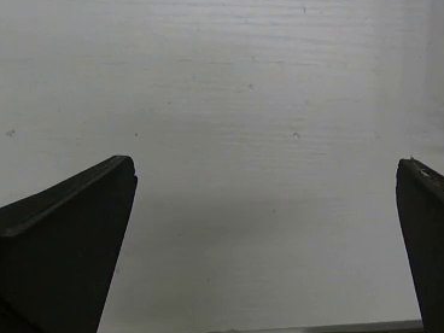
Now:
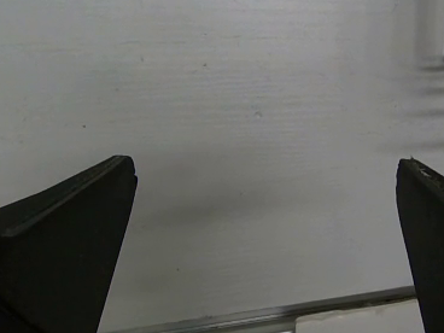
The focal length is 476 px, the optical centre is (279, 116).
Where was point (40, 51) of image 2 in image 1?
[104, 63]
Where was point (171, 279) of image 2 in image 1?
[202, 290]
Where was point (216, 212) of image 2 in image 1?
[250, 227]
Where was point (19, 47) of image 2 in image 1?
[87, 58]
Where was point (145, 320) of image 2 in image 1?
[173, 329]
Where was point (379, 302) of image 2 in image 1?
[402, 332]
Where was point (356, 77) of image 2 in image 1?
[390, 107]
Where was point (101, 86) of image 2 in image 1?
[155, 98]
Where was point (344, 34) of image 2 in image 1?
[380, 66]
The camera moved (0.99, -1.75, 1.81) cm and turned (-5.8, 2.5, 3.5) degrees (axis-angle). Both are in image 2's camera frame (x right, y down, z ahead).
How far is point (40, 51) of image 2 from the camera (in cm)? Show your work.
Same point in image 1: (104, 63)
Lens distortion: small
Corrected for the turn = (104, 63) rotated by (5.8, -2.5, -3.5) degrees = (73, 24)
Disparity in x = 73 - 40 = 33 px
Pixels from centre = 73 - 279 = -206 px
Depth = (focal length × move right - pixels from centre × move ahead) / disparity = (476 × 0.99 - (-206) × 1.81) / 33 = (471.24 - (-372.86)) / 33 = 844.1 / 33 = 25.6 cm
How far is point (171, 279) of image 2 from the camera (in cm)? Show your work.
Same point in image 1: (202, 290)
Lens distortion: small
Corrected for the turn = (202, 290) rotated by (5.8, -2.5, -3.5) degrees = (192, 243)
Disparity in y = 243 - 279 = -36 px
Pixels from centre = 243 - 116 = 127 px
Depth = (focal length × move down - pixels from centre × move ahead) / disparity = (476 × (-1.75) - 127 × 1.81) / (-36) = (-833 - 229.87) / (-36) = -1062.87 / (-36) = 29.5 cm
